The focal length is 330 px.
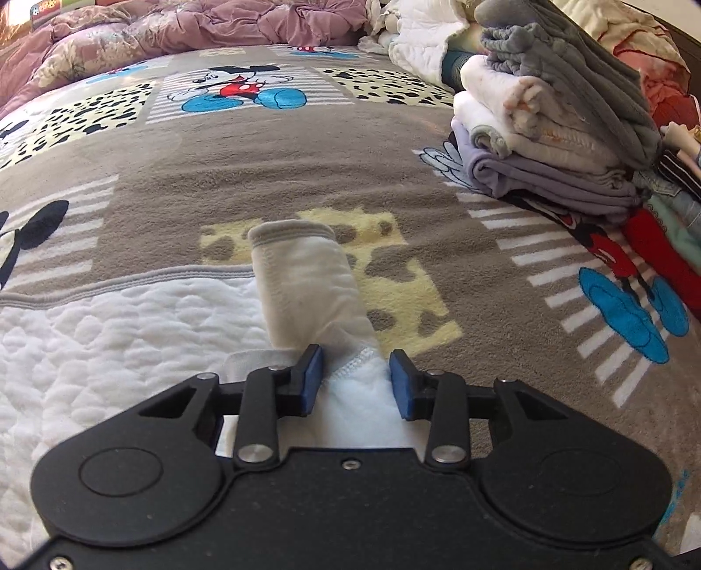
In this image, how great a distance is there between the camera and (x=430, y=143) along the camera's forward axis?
36.9 cm

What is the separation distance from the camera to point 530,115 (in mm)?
254

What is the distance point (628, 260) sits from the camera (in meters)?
0.287

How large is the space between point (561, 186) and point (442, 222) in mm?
176

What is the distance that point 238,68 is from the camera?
0.554 metres

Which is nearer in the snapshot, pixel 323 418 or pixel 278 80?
pixel 323 418

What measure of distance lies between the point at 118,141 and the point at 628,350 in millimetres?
556

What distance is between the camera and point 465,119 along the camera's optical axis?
0.331m

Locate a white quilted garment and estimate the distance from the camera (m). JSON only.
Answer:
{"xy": [114, 333], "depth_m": 0.127}

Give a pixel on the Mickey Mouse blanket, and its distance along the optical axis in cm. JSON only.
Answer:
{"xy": [280, 175], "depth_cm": 26.2}

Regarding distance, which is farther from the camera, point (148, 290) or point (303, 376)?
point (148, 290)

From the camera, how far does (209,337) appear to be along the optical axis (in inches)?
5.55

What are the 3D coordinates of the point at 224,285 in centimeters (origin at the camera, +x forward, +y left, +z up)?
(16.3, 6.7, -0.2)

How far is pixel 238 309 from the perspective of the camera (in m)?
0.154

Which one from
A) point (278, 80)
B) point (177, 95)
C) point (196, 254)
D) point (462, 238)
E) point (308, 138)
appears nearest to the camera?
point (196, 254)

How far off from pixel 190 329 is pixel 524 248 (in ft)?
0.837

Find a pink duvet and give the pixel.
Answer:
(175, 26)

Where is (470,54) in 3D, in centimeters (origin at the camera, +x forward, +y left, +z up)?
(56.8, -26.7, 51.3)

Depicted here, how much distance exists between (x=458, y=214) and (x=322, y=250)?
0.158 m

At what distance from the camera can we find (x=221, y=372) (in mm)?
127
